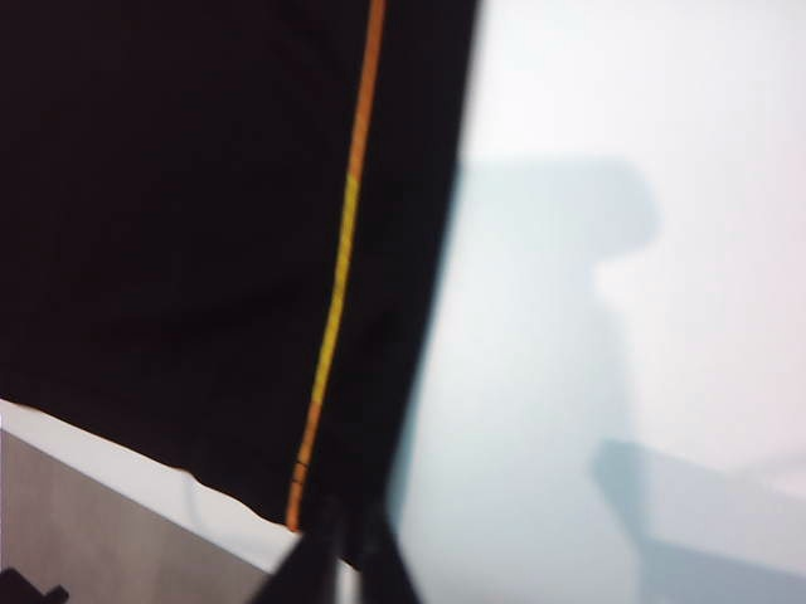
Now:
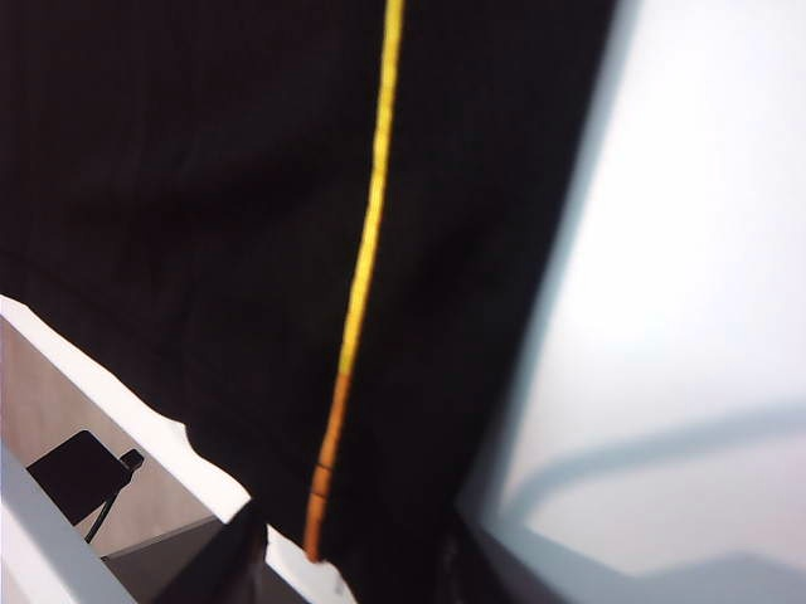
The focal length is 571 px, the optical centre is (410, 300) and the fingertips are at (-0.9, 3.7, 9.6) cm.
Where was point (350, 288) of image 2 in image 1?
[320, 351]
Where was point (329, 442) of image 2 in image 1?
[305, 447]
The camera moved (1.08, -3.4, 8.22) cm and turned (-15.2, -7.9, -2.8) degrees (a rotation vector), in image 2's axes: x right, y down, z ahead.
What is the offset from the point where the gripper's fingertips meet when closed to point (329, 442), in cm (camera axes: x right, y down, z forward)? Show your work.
Match in image 1: (305, 447)
Lens distortion: small
With the camera's turn undone = (305, 447) rotated by (15.2, 7.9, 2.8) degrees = (384, 288)
Disparity in y = 288 - 442 = -154 px
Pixels from centre = 288 - 300 = -12 px
Depth = (focal length · move down - pixels from centre · move ahead) / disparity = (571 · (-3.4) - (-12) · 8.22) / (-154) = (-1941.4 - (-98.64)) / (-154) = -1842.76 / (-154) = 12.0 cm
Right of the camera = (x - centre x) · depth / focal length = (329 - 410) · 12.0 / 571 = -1.7 cm
Down from the camera = (y - centre y) · depth / focal length = (442 - 300) · 12.0 / 571 = 3.0 cm
Offset = (right, down, depth) - fingertips = (-1.7, 3.0, 12.0) - (-0.9, 3.7, 9.6) = (-0.8, -0.7, 2.4) cm
If I closed now, would that point be between the fingertips? no
